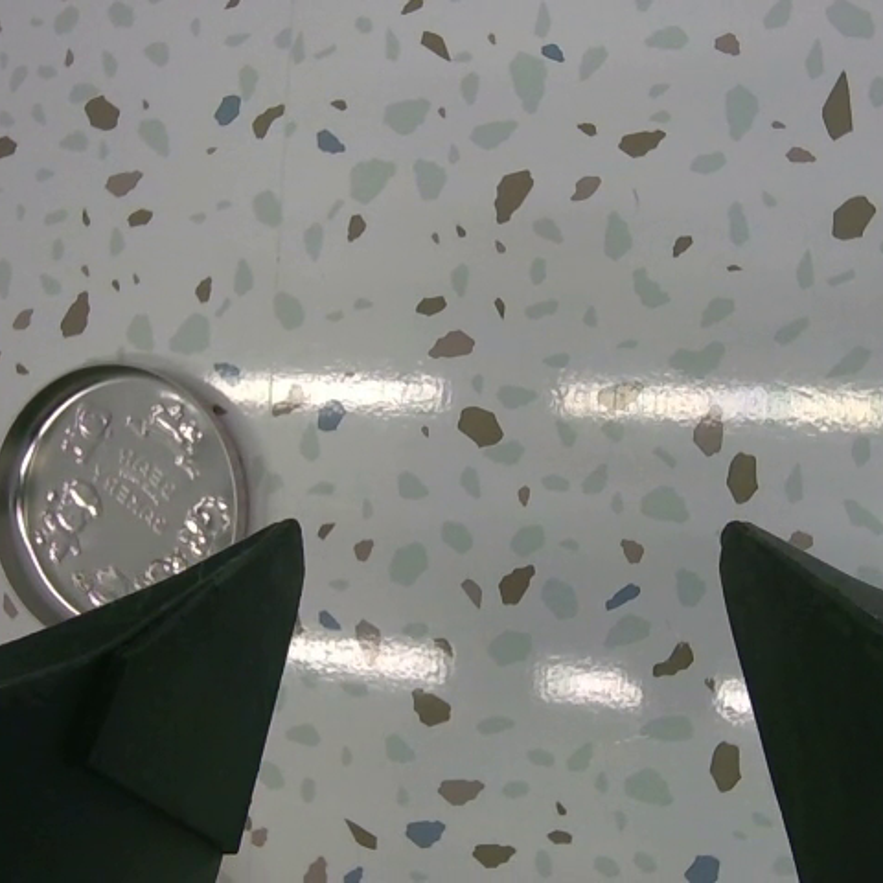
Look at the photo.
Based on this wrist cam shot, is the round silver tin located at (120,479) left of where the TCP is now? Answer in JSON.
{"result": true}
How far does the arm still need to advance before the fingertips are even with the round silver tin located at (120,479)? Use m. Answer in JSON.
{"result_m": 0.13}
